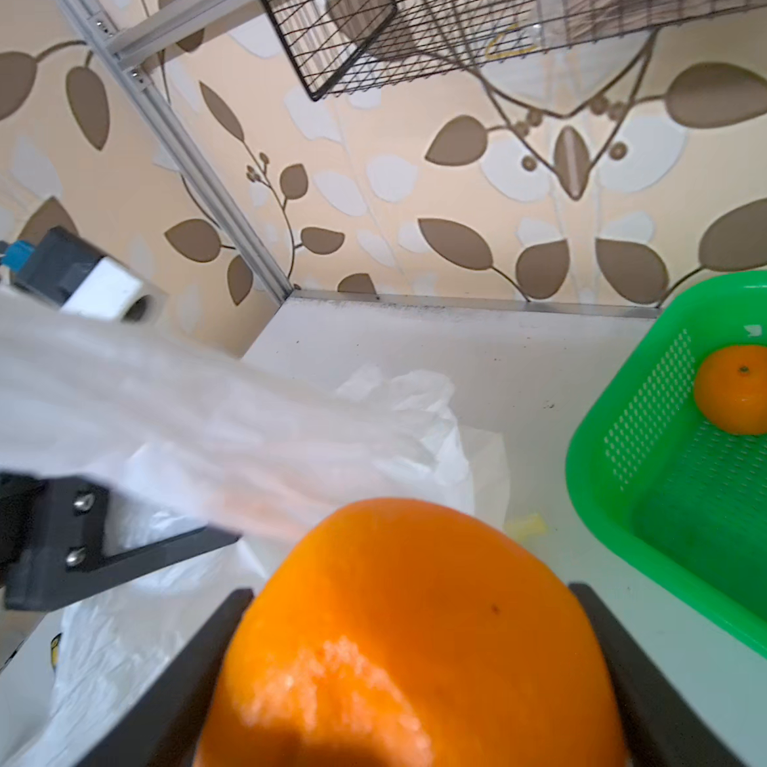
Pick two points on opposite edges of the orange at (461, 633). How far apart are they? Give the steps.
Actual span ≈ 5.7 cm
Endpoints: (235, 633), (594, 633)
Apparent span = 594 - 235 = 359 px
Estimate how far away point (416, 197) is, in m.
0.571
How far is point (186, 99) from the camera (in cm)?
63.7
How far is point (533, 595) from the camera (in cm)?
6.9
